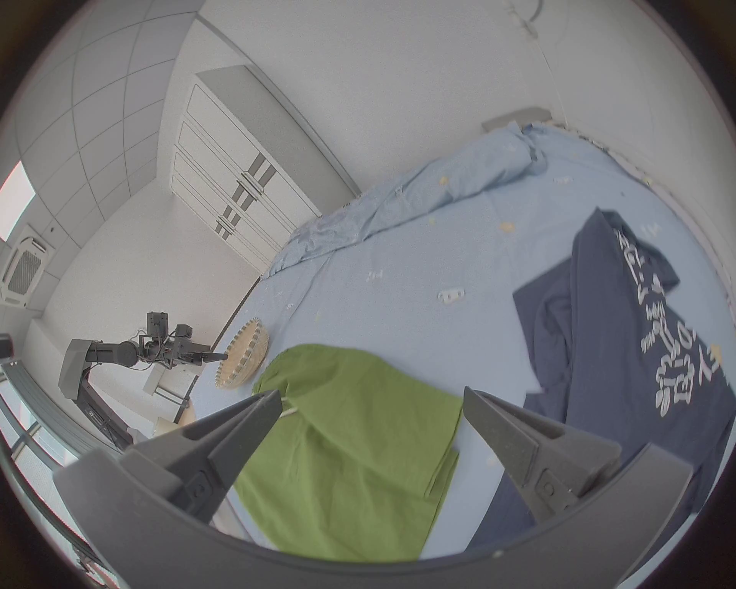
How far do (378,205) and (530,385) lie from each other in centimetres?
69.7

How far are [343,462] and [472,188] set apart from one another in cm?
68.6

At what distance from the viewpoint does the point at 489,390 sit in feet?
0.68

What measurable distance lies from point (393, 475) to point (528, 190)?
0.62m

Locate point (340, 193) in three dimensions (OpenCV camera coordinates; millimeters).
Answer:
(-222, -871, 1573)

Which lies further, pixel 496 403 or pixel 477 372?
pixel 477 372

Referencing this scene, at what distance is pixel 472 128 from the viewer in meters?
0.98

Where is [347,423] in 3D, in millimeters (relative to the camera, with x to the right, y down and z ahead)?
(-26, 175, 241)

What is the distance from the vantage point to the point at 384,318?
0.40 m

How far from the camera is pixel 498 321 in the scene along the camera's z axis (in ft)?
0.84

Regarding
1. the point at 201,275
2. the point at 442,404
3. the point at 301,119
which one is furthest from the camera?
the point at 201,275

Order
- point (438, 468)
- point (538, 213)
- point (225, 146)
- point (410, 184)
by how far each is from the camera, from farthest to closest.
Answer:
point (225, 146) → point (410, 184) → point (538, 213) → point (438, 468)

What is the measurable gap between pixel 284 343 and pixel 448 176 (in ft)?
2.33

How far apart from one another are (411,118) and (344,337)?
1.51 metres

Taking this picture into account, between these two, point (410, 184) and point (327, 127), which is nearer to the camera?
point (410, 184)

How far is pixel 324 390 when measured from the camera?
294 millimetres

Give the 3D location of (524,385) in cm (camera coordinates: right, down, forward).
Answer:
(19.0, 10.8, 18.6)

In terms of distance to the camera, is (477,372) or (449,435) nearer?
(449,435)

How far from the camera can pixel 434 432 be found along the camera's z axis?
0.19 meters

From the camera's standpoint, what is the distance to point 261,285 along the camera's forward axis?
1.28 metres

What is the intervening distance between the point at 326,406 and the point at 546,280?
0.39 meters

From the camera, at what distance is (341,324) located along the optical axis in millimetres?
472

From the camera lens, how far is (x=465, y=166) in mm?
484
